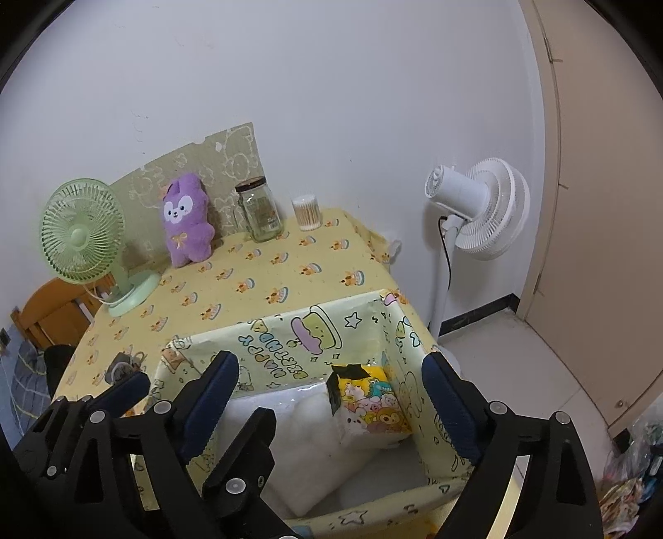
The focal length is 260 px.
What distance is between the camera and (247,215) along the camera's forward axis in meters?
0.532

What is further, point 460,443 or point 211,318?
point 211,318

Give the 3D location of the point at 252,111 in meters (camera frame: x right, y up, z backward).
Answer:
(-0.186, 0.422, -0.496)

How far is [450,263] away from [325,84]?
1.910ft

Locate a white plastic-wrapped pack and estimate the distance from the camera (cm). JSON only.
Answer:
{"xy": [315, 419], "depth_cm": 17.8}

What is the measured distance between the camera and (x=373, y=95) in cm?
52.3

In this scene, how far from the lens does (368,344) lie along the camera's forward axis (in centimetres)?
21.3

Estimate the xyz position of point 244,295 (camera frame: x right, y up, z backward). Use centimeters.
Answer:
(-13.8, -1.7, -40.1)

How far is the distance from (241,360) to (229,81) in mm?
626

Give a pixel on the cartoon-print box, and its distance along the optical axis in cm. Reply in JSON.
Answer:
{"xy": [286, 332], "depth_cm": 19.4}

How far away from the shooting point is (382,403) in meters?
0.172

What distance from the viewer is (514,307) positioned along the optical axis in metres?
1.096

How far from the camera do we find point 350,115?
547 millimetres

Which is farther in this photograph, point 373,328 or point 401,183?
point 401,183

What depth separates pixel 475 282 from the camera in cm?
97.6

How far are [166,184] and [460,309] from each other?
120.5 centimetres

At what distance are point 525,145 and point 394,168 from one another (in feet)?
1.943

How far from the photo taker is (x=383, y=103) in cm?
53.7

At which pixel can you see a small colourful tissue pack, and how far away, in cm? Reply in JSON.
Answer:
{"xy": [373, 406], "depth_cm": 16.6}

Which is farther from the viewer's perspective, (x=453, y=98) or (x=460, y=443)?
(x=453, y=98)
